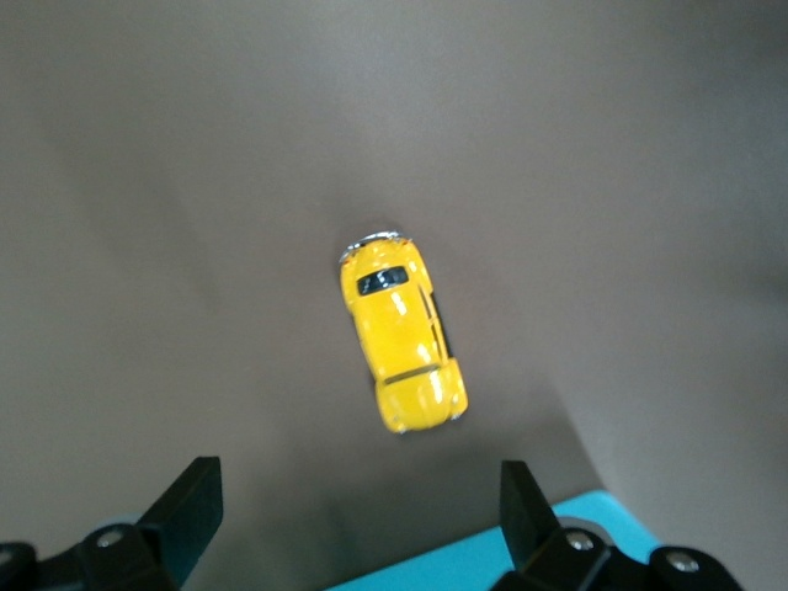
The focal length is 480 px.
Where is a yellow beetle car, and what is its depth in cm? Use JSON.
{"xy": [384, 277], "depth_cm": 24.2}
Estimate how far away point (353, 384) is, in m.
0.273
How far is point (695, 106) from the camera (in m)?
0.252
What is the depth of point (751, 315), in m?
0.264
